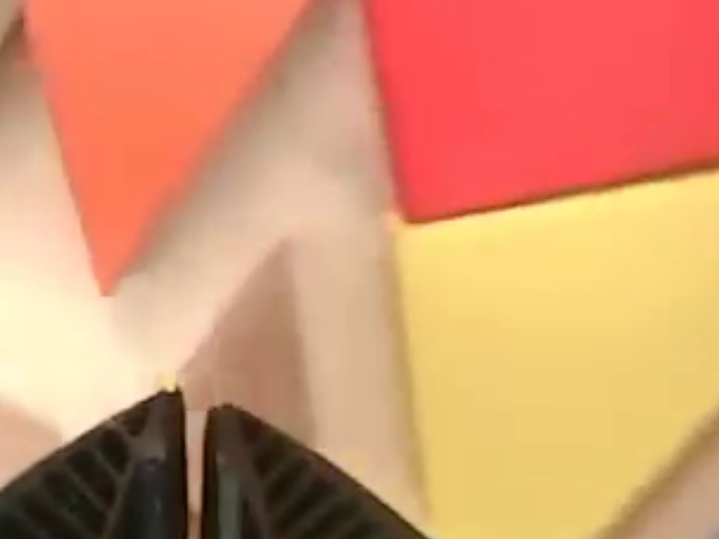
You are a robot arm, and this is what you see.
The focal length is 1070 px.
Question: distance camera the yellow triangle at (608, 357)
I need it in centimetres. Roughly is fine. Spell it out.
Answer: Fourteen centimetres.

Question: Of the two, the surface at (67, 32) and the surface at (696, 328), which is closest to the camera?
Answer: The surface at (67, 32).

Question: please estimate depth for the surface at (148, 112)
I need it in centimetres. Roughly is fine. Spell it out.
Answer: Twelve centimetres.

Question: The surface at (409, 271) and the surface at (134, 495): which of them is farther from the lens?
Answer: The surface at (409, 271).

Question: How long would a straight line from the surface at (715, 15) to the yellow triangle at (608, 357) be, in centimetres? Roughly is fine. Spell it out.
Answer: Four centimetres.

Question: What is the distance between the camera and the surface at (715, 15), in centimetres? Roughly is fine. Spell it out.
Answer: Twelve centimetres.

